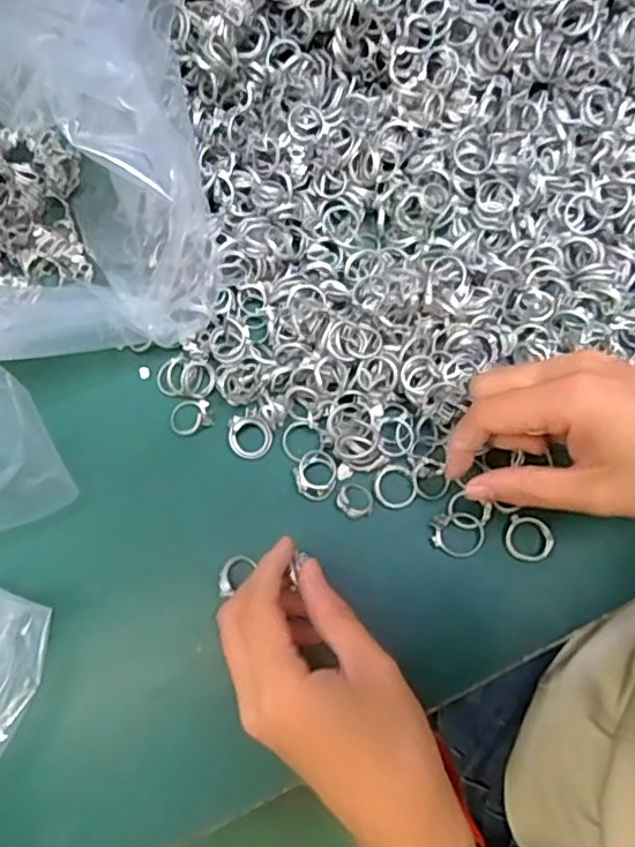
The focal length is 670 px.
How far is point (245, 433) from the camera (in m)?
0.351
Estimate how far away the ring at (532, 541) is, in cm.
33.3
